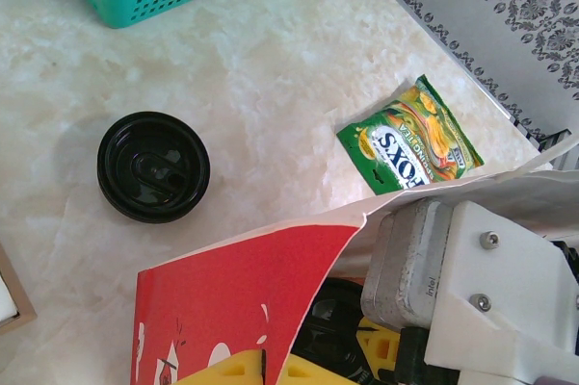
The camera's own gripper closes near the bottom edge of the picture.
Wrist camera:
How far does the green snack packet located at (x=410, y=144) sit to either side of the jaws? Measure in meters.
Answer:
Measured left/right from the fingertips, the green snack packet located at (x=410, y=144) sits 0.161 m right.
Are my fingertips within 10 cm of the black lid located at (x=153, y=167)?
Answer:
No
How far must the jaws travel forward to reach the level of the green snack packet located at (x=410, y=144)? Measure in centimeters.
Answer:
Looking down the gripper's axis, the fingertips are behind the green snack packet located at (x=410, y=144) by 35.8 cm.
